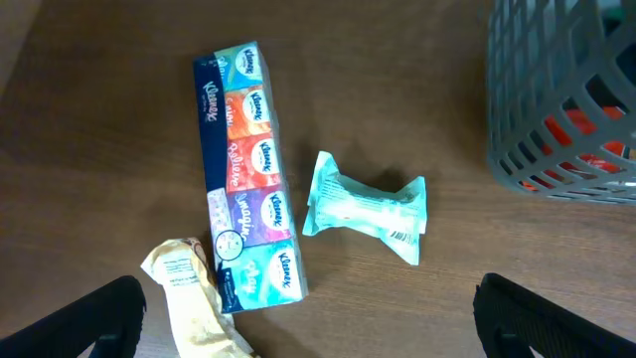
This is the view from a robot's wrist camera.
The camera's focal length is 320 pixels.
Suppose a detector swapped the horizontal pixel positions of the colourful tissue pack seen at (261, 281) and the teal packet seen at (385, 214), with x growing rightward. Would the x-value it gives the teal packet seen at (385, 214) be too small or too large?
too small
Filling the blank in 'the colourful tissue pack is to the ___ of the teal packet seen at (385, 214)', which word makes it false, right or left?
right
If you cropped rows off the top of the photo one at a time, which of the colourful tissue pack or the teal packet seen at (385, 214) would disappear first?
the teal packet
